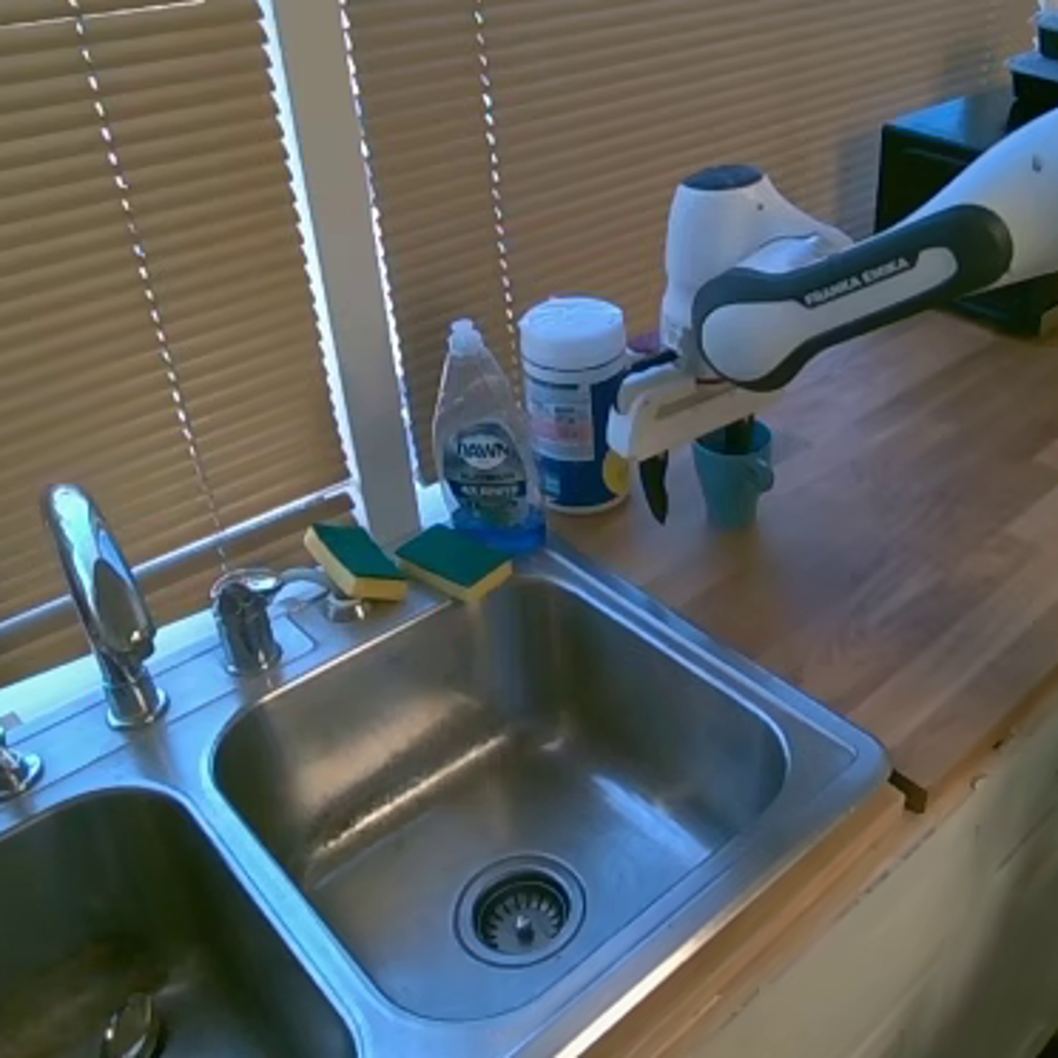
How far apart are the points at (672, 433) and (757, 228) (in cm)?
21.3
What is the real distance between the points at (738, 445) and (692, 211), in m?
0.28
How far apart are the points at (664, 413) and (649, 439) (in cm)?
2.7
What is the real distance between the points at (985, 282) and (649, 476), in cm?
41.3
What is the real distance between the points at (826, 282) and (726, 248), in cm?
14.6
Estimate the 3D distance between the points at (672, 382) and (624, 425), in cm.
5.8
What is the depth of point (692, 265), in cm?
96.0
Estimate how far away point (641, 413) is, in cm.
100.8
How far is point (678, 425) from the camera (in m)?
1.05
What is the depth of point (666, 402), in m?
1.03
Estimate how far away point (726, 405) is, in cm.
107.9
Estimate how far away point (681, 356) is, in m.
1.01
